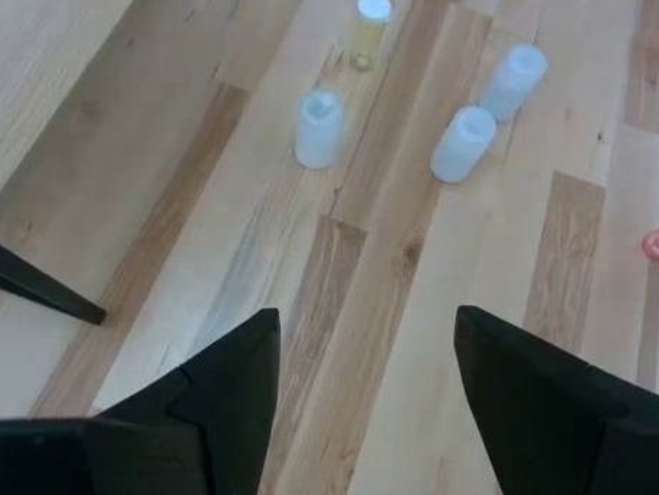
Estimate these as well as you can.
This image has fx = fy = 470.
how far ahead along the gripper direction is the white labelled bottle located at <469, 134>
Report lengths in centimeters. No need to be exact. About 24 centimeters.
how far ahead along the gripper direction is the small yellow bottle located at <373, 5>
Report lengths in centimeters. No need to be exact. About 31 centimeters.
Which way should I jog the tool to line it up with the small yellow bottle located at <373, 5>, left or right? Right.
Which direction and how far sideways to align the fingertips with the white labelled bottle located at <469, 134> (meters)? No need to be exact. 0.09 meters to the right.
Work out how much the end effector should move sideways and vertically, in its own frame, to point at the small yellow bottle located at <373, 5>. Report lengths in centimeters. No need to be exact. 3 centimeters to the right, 11 centimeters up.
